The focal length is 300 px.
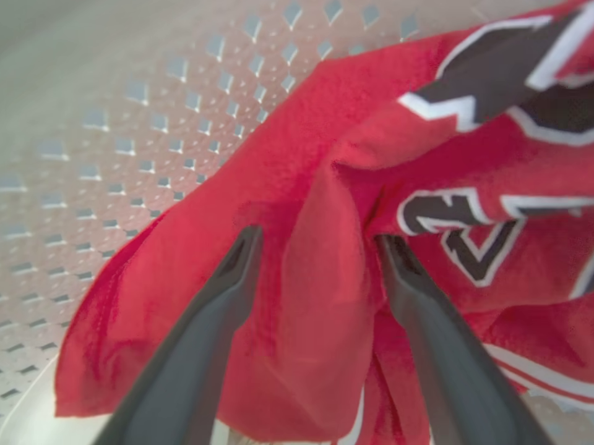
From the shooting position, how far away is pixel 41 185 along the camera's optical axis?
9.5cm

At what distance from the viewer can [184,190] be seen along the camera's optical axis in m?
0.143

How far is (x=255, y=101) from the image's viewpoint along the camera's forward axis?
120 mm

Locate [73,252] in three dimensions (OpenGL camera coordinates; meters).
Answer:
(-0.087, -0.012, -0.126)

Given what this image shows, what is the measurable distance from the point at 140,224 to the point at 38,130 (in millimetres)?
66

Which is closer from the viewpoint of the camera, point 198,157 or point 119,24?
point 119,24

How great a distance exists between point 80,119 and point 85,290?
0.093 m

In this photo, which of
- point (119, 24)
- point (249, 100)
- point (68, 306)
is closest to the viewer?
point (119, 24)

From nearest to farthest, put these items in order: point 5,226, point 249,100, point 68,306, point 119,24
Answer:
point 119,24
point 5,226
point 249,100
point 68,306

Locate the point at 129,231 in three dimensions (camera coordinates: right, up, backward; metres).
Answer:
(-0.074, -0.004, -0.141)

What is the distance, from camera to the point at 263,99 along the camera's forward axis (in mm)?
120

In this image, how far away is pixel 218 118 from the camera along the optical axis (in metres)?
0.119

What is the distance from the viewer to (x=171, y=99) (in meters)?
0.100

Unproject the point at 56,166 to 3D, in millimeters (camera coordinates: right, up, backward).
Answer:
(-70, 16, -94)

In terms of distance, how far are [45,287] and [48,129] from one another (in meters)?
0.075

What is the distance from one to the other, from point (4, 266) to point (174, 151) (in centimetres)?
6.5

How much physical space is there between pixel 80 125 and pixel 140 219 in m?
0.058

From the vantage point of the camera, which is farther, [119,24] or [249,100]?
[249,100]

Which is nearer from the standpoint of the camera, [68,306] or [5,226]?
[5,226]

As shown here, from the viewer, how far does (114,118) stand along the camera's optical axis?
94mm

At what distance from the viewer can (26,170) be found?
0.088 m

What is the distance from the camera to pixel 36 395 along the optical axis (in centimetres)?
15.7

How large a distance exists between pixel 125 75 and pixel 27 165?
3.7cm
